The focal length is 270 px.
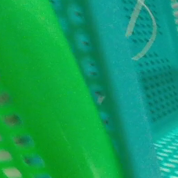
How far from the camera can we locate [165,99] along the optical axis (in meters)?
0.354

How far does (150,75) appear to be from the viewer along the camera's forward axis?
13.11 inches

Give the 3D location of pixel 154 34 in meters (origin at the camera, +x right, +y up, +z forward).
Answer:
(0.077, 0.065, 0.360)

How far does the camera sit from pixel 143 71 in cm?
32.1

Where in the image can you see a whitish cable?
(143, 5)

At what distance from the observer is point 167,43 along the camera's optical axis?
0.387 meters

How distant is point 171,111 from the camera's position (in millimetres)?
358

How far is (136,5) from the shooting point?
0.339 meters

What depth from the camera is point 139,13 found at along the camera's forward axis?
1.121 ft

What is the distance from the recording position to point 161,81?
0.353m
